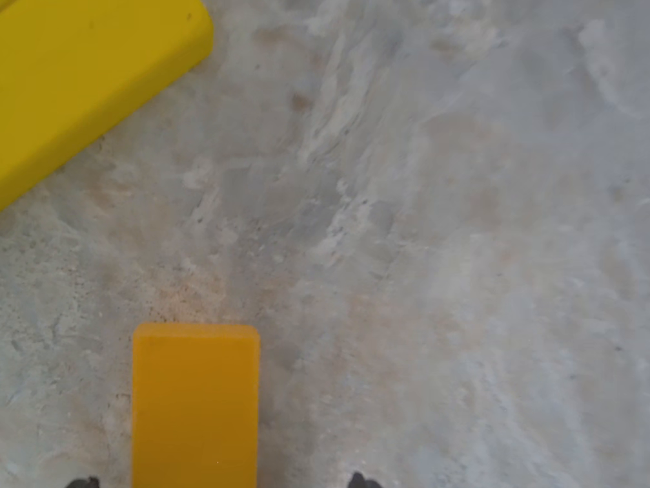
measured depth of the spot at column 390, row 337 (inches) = 4.4
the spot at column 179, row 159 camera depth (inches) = 3.8
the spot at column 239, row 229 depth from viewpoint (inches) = 4.0
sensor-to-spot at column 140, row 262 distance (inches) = 3.7
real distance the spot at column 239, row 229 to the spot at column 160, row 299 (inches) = 1.0
